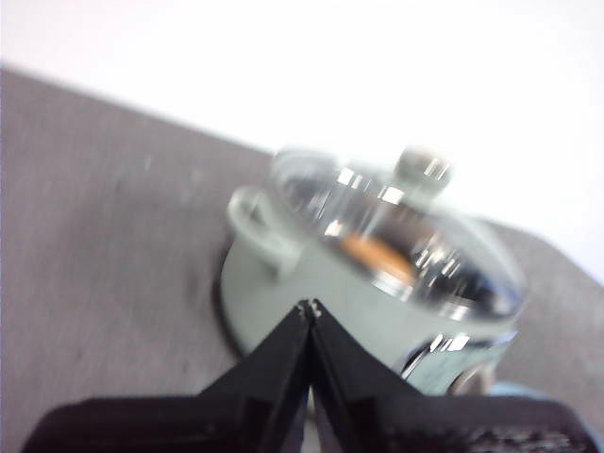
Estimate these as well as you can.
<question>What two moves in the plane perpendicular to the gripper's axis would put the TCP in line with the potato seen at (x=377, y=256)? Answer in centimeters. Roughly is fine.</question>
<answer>6 to the right and 8 down</answer>
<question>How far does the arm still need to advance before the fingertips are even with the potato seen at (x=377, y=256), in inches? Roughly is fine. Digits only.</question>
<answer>9</answer>
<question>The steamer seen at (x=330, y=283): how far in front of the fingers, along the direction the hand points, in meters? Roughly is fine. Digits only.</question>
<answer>0.14</answer>
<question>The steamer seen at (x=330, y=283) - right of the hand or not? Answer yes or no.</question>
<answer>Yes.</answer>
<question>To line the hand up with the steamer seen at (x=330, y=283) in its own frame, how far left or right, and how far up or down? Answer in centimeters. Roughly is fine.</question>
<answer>1 to the right and 6 down</answer>
